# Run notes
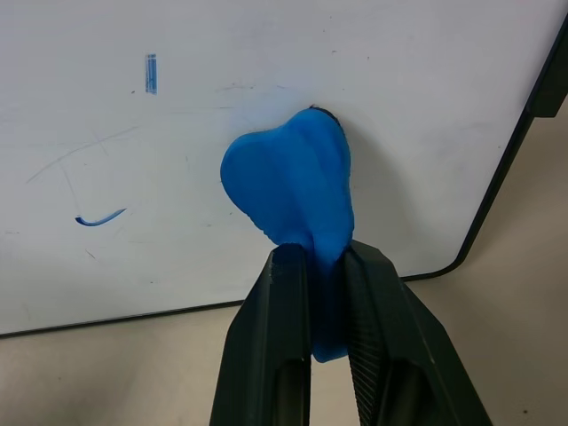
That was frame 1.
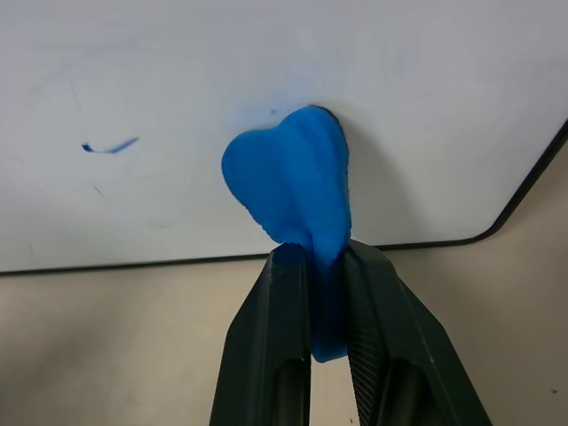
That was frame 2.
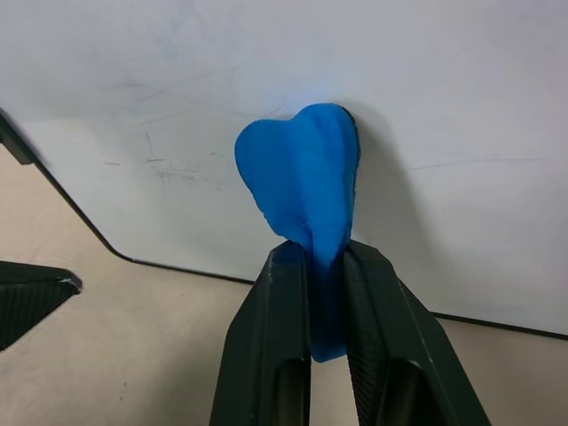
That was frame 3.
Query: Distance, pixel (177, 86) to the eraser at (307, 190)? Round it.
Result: Looks like 5 cm.
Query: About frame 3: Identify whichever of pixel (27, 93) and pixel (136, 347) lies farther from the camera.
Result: I think pixel (136, 347).
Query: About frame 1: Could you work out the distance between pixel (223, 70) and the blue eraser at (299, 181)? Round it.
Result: About 3 cm apart.
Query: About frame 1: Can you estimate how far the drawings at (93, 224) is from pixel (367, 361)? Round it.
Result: It's about 10 cm.
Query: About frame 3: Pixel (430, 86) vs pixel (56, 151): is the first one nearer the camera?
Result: Yes.
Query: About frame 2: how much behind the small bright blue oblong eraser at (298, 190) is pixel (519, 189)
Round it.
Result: About 4 cm.
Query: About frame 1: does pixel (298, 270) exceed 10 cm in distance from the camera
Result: No.
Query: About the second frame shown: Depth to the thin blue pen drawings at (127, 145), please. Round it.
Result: It's about 11 cm away.
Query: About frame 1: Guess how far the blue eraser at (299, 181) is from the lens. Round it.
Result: 9 cm, roughly.
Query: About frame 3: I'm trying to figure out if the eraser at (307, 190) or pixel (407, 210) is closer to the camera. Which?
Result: The eraser at (307, 190) is closest.
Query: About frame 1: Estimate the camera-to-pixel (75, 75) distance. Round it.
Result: Roughly 9 cm.
